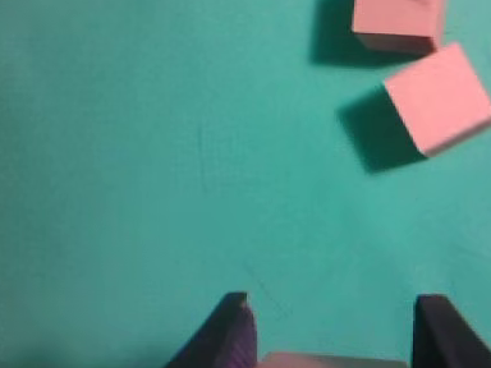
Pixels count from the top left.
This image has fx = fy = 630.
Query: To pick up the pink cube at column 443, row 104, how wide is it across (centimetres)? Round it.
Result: Something like 3 cm.
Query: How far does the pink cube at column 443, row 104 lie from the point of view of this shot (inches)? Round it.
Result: Looks like 9 in.
